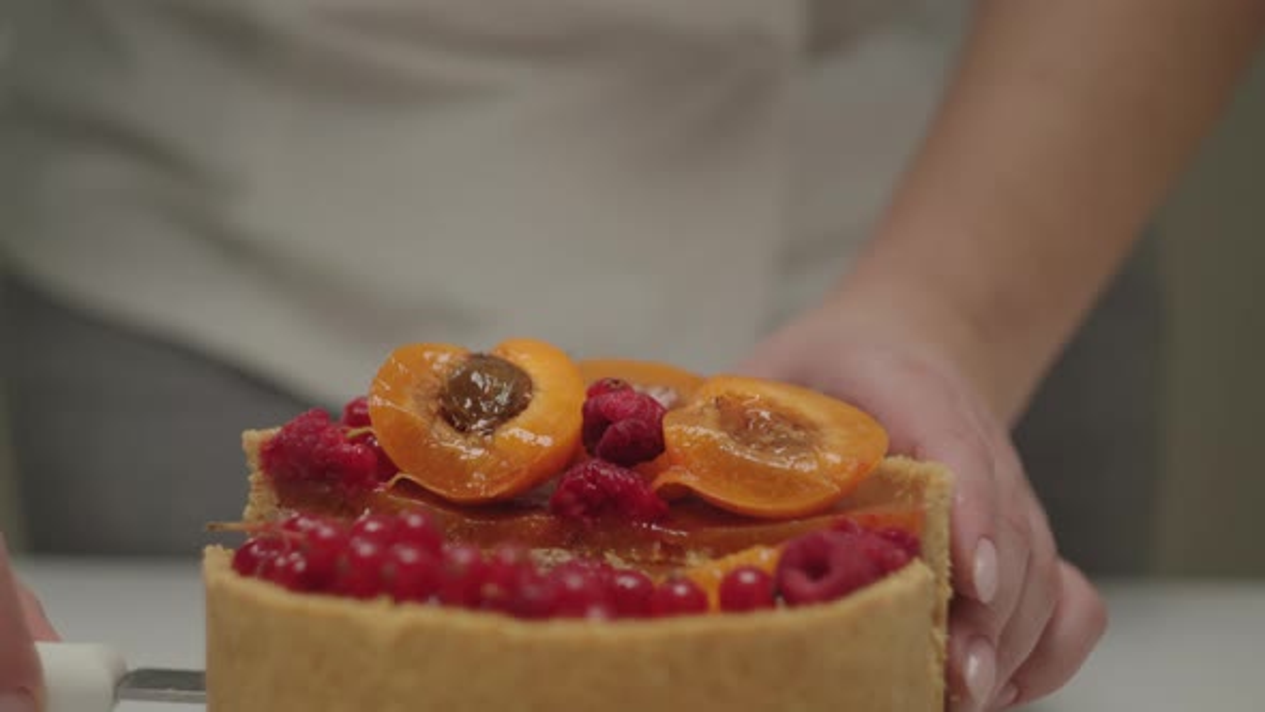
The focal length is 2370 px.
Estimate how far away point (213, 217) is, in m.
0.708
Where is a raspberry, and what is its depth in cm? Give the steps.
Pixel: (318, 453)
Endpoints: (266, 442), (376, 468)
Size in the image = √((376 - 266)² + (468 - 442)²) = 113 px
Physical size ≈ 2.3 cm
Depth = focal length · physical size / size in the image = 2370 · 2.3 / 113 = 48.2 cm
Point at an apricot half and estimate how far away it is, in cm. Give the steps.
Pixel: (768, 447)
Endpoints: (665, 445), (886, 451)
Size in the image = √((886 - 665)² + (451 - 445)²) = 221 px
Physical size ≈ 4.5 cm
Depth = focal length · physical size / size in the image = 2370 · 4.5 / 221 = 48.3 cm
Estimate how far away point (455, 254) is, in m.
0.709
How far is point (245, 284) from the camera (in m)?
0.708
